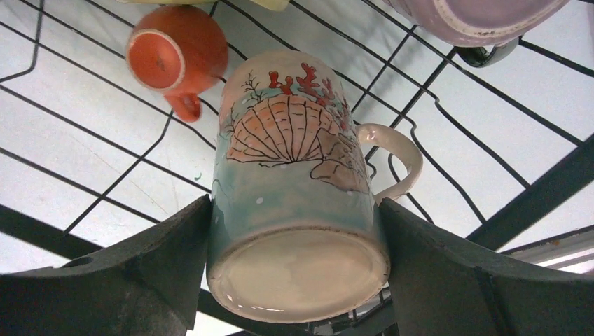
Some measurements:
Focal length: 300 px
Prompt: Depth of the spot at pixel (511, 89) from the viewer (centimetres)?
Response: Looks like 25.1 centimetres.

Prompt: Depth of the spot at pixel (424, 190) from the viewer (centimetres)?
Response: Looks like 31.3 centimetres.

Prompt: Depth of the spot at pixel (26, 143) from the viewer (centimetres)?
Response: Looks like 31.9 centimetres.

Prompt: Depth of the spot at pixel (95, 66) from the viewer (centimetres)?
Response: Looks like 27.0 centimetres.

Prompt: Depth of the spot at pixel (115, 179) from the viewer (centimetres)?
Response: Looks like 33.5 centimetres.

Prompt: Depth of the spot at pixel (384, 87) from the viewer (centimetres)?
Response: Looks like 25.7 centimetres.

